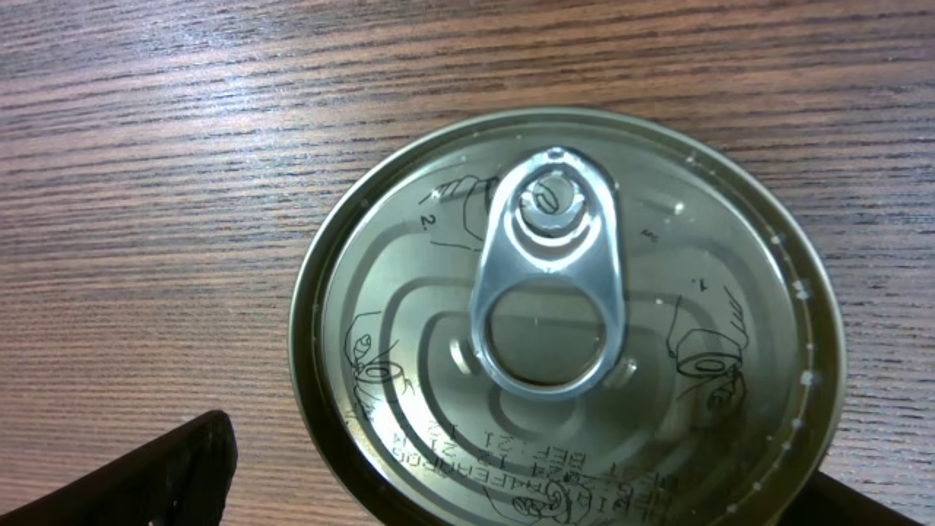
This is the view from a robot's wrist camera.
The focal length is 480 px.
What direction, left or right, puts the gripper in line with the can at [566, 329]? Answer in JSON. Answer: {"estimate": "right"}
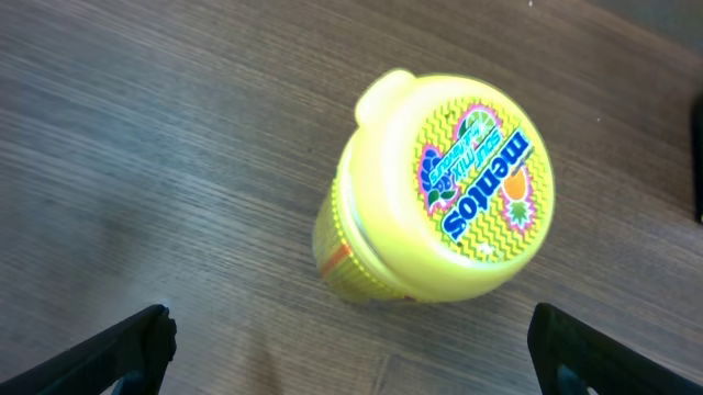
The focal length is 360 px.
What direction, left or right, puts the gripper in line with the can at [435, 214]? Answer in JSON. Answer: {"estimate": "right"}
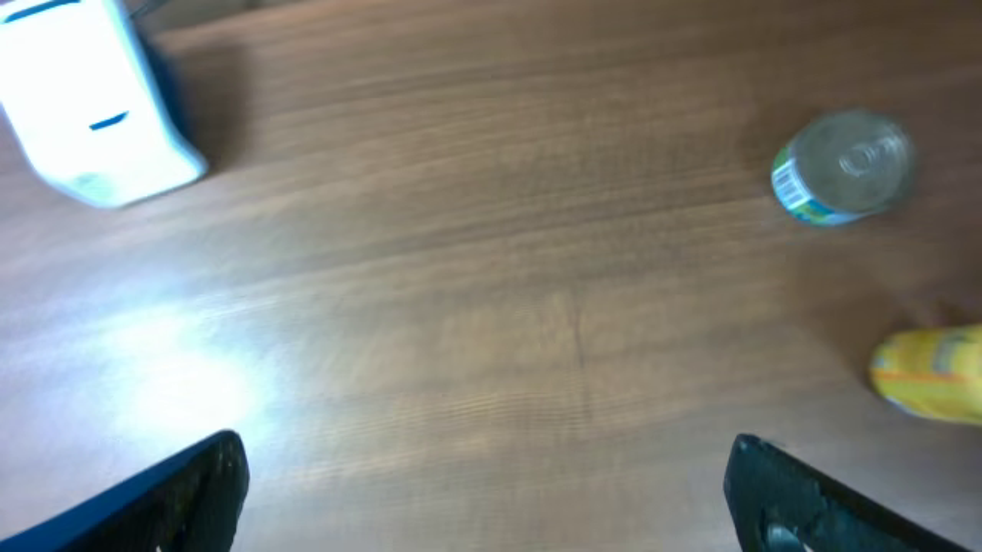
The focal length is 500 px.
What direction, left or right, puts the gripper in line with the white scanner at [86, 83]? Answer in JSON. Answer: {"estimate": "left"}
